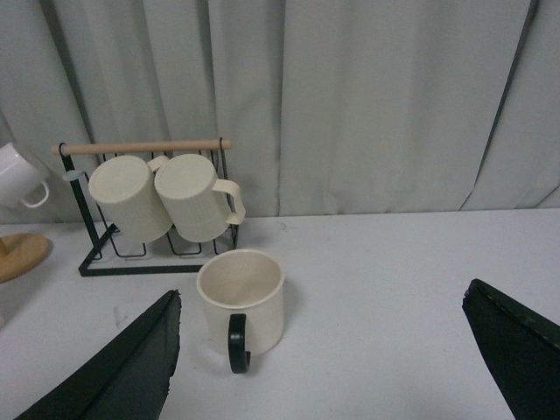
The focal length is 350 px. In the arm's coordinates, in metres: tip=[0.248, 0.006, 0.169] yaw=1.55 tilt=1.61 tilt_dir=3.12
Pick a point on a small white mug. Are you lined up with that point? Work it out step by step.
Small white mug: pixel (121, 184)
Where the gripper would land if it went straight down: below the image
Offset right in the image ≈ -0.202 m
Offset up in the image ≈ 0.303 m
Image right, in the arm's axes = (cos(yaw), sin(yaw)) = (cos(1.55), sin(1.55)) = (0.021, 1.000)
Image up, in the arm's axes = (-sin(yaw), cos(yaw)) = (-1.000, 0.021)
Move = offset right × image right + offset up × image up = -0.202 × (0.021, 1.000) + 0.303 × (-1.000, 0.021) = (-0.307, -0.196) m
New position = tip + move = (0.248, 0.006) + (-0.307, -0.196) = (-0.059, -0.190) m
Length of the move = √((-0.307)² + (-0.196)²) = 0.364 m
Lined up (within 0.02 m)? 0.364 ≥ 0.02, so no
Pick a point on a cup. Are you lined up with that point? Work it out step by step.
Cup: pixel (240, 282)
Where the gripper would land if it went straight down: below the image
Offset right in the image ≈ -0.066 m
Offset up in the image ≈ 0.265 m
Image right, in the arm's axes = (cos(yaw), sin(yaw)) = (cos(1.55), sin(1.55)) = (0.021, 1.000)
Image up, in the arm's axes = (-sin(yaw), cos(yaw)) = (-1.000, 0.021)
Move = offset right × image right + offset up × image up = -0.066 × (0.021, 1.000) + 0.265 × (-1.000, 0.021) = (-0.266, -0.060) m
New position = tip + move = (0.248, 0.006) + (-0.266, -0.060) = (-0.018, -0.054) m
Length of the move = √((-0.266)² + (-0.060)²) = 0.273 m
Lined up (within 0.02 m)? 0.273 ≥ 0.02, so no
